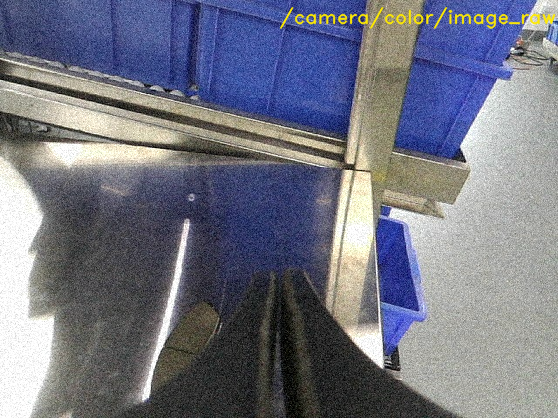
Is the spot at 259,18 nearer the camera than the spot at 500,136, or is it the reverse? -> The spot at 259,18
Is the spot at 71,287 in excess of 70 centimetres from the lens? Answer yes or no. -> No
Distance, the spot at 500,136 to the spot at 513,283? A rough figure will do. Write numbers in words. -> One hundred thirty-two centimetres
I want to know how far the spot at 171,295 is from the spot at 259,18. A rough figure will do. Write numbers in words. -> Forty-two centimetres
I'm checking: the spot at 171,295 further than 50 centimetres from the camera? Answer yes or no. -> No
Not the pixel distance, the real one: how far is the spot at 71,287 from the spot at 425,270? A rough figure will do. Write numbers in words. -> One hundred fifty centimetres
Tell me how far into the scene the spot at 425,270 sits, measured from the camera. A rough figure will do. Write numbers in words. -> One hundred sixty-seven centimetres
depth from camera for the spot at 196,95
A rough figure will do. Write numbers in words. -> Seventy-one centimetres
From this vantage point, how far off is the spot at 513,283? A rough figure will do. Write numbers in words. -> One hundred sixty-two centimetres
